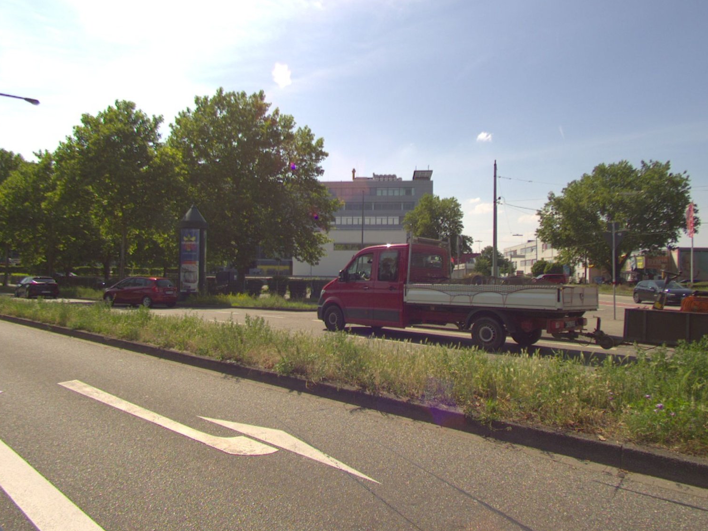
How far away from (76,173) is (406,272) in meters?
27.1

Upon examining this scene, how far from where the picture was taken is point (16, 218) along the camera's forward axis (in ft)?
119

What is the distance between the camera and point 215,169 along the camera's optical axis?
112 feet

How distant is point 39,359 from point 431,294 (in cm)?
766

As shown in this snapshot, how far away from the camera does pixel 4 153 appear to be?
4912cm

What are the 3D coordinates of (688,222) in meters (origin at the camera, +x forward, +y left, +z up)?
(66.80, -46.08, 5.75)

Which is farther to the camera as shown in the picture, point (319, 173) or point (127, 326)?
point (319, 173)

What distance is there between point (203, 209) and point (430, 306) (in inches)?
1014

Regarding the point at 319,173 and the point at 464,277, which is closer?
the point at 464,277

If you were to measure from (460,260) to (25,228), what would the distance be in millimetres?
40680

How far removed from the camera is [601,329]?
27.1ft

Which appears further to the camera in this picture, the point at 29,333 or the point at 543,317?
the point at 29,333

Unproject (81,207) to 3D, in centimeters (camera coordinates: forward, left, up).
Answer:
(2992, 1765, 368)

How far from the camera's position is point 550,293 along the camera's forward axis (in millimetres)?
8755

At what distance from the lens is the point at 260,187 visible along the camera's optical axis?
34.1m

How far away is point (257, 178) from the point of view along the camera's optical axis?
32.9 m

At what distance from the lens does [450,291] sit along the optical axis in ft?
33.5

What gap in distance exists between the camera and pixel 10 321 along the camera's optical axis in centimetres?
1362

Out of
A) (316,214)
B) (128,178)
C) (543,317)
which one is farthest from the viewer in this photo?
(316,214)

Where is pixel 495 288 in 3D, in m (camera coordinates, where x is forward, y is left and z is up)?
(9.49, -2.81, -0.45)

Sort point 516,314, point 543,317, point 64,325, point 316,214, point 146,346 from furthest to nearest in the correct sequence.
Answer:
1. point 316,214
2. point 64,325
3. point 516,314
4. point 543,317
5. point 146,346

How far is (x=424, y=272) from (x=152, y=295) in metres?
15.8

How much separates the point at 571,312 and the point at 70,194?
101ft
